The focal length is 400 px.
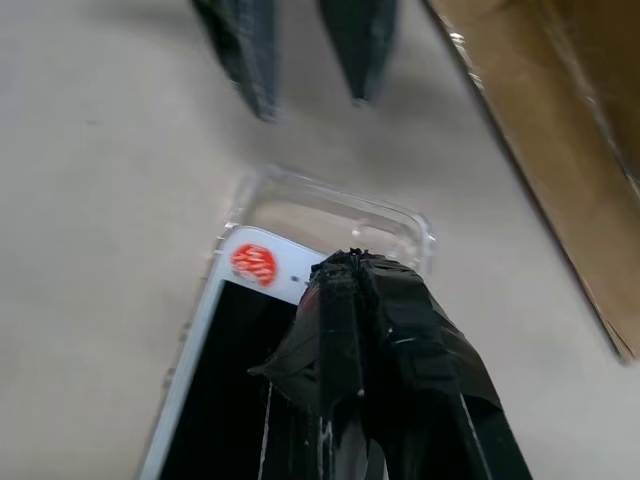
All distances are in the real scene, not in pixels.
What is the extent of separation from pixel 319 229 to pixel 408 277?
1.46 inches

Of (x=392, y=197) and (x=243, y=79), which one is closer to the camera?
(x=243, y=79)

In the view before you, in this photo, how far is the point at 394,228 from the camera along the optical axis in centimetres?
11.4

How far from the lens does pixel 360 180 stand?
0.374 ft

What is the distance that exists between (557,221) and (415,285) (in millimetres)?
94

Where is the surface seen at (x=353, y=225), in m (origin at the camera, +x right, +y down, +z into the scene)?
(0.011, -0.004, 0.111)

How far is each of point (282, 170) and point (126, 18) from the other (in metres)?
0.057

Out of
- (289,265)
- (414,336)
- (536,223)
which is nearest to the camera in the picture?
(414,336)

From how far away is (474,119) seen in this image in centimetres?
13.5

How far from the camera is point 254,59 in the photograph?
0.237ft

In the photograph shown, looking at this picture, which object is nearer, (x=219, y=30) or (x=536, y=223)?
(x=219, y=30)

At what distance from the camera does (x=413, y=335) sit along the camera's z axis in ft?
0.195

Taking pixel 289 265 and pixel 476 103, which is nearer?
pixel 289 265

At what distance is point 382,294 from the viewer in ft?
0.222

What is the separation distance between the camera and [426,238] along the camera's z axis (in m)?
0.116

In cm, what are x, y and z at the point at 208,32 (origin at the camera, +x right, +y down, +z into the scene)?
(-2.0, -4.0, 7.5)

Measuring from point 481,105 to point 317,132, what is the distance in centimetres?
6.7

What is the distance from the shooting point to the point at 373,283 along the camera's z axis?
7.2 cm

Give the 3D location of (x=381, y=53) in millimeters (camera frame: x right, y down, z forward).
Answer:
(14, -40, 83)

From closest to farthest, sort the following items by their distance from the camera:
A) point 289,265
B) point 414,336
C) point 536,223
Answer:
point 414,336, point 289,265, point 536,223

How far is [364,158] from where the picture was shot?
0.379 ft
